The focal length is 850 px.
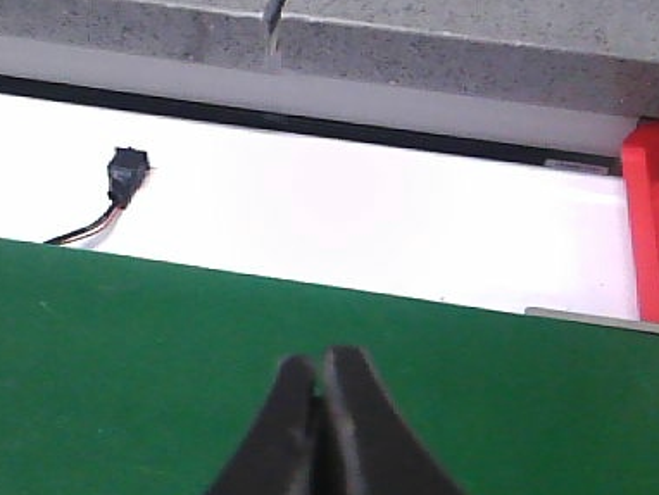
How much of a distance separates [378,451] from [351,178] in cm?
44.2

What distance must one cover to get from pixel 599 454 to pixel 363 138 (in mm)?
274

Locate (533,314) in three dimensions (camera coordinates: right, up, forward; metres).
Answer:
(0.088, -0.029, 0.374)

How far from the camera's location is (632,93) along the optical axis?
0.474 m

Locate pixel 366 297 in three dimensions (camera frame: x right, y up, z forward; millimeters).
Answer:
(16, -22, 377)

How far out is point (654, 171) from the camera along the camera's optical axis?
0.519 m

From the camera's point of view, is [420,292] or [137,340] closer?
[137,340]

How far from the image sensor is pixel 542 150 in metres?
0.542

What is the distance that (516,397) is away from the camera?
34.8 cm

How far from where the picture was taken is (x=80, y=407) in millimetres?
339

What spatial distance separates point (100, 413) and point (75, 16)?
26.6 centimetres

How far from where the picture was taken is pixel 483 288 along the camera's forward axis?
0.472 metres

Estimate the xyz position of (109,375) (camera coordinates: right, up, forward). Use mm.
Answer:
(-90, -52, 349)

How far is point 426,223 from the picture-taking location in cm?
50.2

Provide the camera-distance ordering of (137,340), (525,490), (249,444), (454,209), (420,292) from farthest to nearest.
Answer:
(454,209), (420,292), (137,340), (525,490), (249,444)

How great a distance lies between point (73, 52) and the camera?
53.8cm

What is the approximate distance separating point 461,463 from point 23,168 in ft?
1.101

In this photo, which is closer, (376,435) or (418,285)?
(376,435)

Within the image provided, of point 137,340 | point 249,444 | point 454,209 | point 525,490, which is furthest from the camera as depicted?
point 454,209

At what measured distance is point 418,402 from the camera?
1.132 ft

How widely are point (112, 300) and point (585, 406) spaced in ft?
0.662

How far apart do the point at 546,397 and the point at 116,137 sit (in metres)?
0.326

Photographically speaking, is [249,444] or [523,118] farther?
[523,118]
